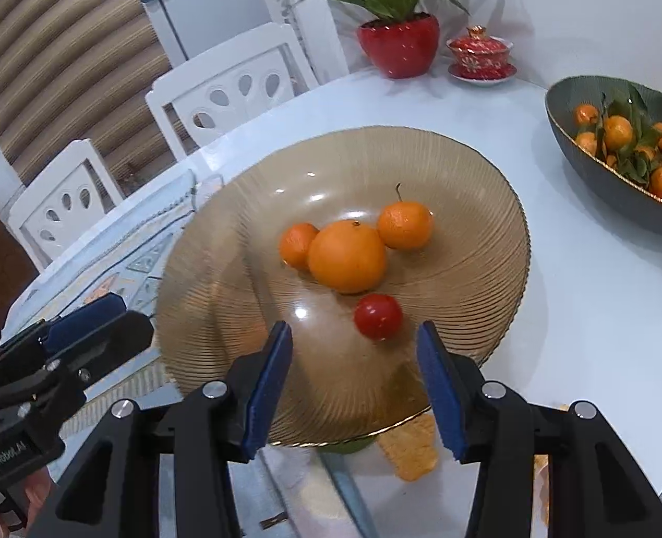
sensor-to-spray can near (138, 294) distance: No spray can in this image.
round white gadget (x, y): Not visible.
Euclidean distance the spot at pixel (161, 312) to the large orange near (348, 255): 0.15 m.
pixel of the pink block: No pink block in this image.
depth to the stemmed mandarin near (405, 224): 0.23 m.
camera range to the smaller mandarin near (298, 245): 0.27 m.
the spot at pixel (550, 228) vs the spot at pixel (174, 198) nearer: The spot at pixel (550, 228).
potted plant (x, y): (399, 43)
